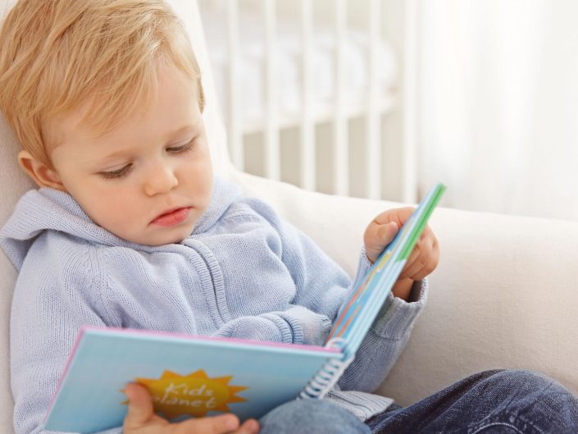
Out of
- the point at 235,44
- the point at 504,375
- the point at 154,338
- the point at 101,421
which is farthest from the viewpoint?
the point at 235,44

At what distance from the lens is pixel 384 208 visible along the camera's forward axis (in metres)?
1.06

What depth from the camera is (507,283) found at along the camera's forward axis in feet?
3.11

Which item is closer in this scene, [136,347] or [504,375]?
[136,347]

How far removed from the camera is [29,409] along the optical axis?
2.55 feet

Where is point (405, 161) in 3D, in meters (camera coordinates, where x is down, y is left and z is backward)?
(-0.13, -0.26, -2.09)

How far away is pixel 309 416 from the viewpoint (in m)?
0.68

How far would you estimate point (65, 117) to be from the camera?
0.83 metres

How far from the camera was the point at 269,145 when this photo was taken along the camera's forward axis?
6.05 feet

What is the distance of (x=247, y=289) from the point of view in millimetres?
918

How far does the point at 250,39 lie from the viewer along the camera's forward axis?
1850 mm

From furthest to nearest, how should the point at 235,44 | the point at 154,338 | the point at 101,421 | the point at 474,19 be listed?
the point at 474,19, the point at 235,44, the point at 101,421, the point at 154,338

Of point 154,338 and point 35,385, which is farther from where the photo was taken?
point 35,385

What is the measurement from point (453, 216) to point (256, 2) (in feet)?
4.18

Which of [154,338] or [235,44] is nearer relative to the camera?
[154,338]

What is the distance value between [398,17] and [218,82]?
18.9 inches

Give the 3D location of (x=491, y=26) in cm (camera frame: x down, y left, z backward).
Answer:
(-42, -45, -203)

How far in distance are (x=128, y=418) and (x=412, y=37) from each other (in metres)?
1.49

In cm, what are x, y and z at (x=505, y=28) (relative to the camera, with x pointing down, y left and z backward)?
(-41, -47, -202)

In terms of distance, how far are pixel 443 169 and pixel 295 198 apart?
123 centimetres

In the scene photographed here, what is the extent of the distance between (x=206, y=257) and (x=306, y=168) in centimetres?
103

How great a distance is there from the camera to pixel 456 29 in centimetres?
215

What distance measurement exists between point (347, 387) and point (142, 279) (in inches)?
10.0
